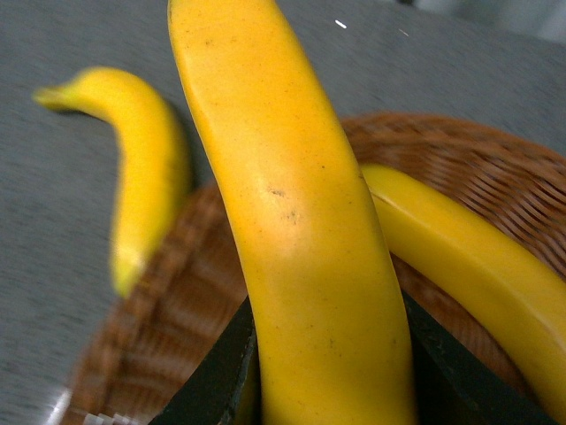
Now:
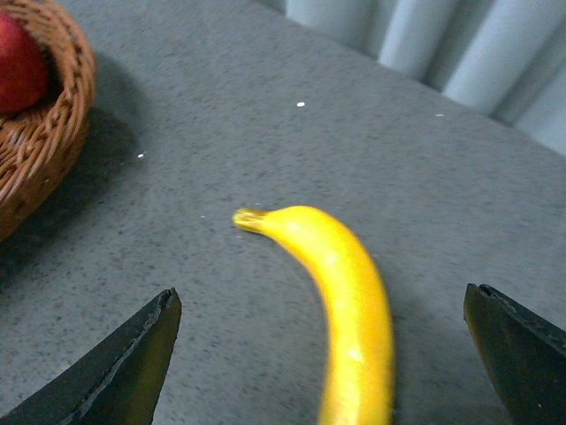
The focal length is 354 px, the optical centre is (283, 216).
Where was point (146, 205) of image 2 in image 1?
out of view
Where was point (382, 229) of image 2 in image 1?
hidden
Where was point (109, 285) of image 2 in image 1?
out of view
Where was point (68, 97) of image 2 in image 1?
out of view
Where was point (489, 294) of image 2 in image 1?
on the gripper
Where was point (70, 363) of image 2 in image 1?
out of view
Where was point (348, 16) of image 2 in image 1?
out of view
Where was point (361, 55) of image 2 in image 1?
out of view
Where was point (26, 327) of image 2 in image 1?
out of view
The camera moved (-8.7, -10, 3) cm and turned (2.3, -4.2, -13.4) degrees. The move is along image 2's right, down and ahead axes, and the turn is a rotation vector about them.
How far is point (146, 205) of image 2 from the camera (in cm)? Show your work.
In image 1: out of view, so can't triangulate
Estimated depth ≈ 27.0 cm
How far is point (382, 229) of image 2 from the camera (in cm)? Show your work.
In image 1: hidden, so can't triangulate
Estimated depth ≈ 26.4 cm
